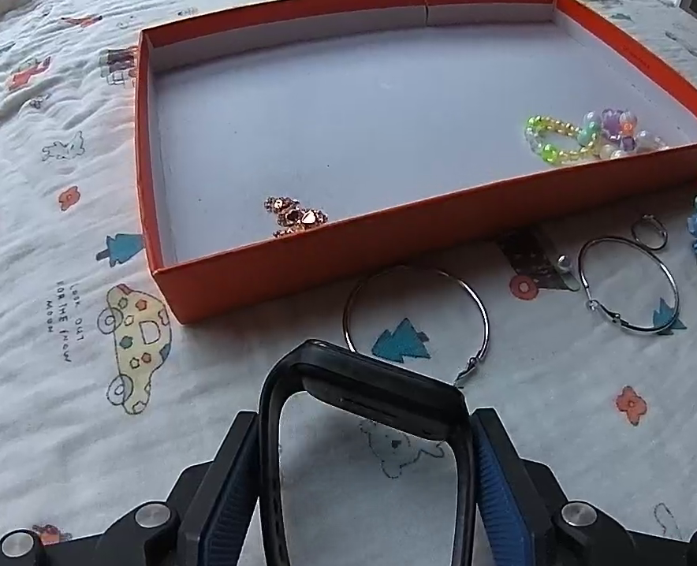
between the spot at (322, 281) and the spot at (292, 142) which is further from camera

The spot at (292, 142)

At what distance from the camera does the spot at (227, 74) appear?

About 25.1 centimetres

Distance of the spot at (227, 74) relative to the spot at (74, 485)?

About 22.2 centimetres

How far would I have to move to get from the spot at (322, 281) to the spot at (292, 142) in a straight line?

About 8.1 centimetres

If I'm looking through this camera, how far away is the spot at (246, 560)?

About 11.5 centimetres

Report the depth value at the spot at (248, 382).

About 14.8 centimetres

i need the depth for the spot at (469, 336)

About 15.9 centimetres

